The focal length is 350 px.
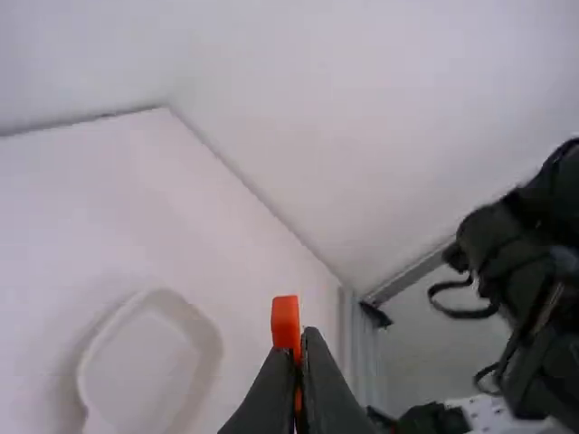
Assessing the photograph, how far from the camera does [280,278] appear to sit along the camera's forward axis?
0.790 m

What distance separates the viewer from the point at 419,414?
1.582 ft

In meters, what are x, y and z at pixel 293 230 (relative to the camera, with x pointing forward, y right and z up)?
(1.003, -0.011, -0.027)

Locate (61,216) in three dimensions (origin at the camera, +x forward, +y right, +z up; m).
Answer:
(0.465, -0.314, 0.005)

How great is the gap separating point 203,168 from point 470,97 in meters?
0.652

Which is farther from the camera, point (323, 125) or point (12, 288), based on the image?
point (323, 125)

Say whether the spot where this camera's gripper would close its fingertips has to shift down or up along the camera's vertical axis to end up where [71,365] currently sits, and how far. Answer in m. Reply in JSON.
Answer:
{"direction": "down", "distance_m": 0.115}

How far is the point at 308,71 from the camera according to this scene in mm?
845

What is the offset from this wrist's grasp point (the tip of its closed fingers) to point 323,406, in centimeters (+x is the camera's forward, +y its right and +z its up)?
(-3.7, 0.4, 0.4)

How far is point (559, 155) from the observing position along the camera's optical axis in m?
0.247

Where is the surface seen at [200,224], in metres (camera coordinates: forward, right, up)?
(0.697, -0.191, -0.008)

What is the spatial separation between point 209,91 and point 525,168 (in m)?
0.804

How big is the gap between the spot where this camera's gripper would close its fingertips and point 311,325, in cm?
69.3

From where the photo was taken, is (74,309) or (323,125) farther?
(323,125)

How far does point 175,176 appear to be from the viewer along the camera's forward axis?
74.2 centimetres

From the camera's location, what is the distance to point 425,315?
3.090ft

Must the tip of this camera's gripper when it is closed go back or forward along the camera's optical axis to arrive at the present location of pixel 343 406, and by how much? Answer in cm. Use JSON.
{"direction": "back", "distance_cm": 3.7}

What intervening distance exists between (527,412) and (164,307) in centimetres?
42.3

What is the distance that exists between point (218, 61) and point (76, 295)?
670 millimetres

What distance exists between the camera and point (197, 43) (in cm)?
80.5

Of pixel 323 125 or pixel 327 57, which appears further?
pixel 323 125

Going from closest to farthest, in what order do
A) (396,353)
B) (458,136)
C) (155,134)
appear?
(155,134) < (458,136) < (396,353)

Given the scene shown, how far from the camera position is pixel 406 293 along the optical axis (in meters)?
0.968

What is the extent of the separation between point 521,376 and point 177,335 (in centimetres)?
41.2

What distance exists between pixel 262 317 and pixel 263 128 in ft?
1.617

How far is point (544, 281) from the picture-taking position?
0.191 meters

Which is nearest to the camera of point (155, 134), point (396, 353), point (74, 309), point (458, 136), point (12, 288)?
point (12, 288)
